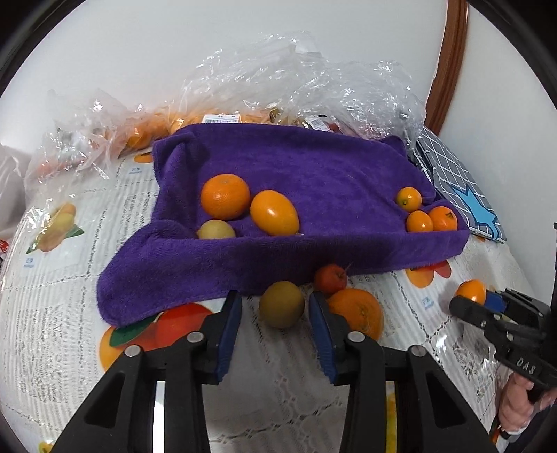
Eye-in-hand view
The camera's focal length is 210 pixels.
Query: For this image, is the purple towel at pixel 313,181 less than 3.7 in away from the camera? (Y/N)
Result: N.
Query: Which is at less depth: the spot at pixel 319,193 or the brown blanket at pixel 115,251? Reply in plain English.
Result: This photo doesn't show any brown blanket.
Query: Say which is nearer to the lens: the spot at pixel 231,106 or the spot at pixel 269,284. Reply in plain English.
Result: The spot at pixel 269,284 is closest.
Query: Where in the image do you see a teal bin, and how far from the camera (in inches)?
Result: I don't see the teal bin anywhere in the frame.
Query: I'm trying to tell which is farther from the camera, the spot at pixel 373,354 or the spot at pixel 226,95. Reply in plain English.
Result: I think the spot at pixel 226,95.
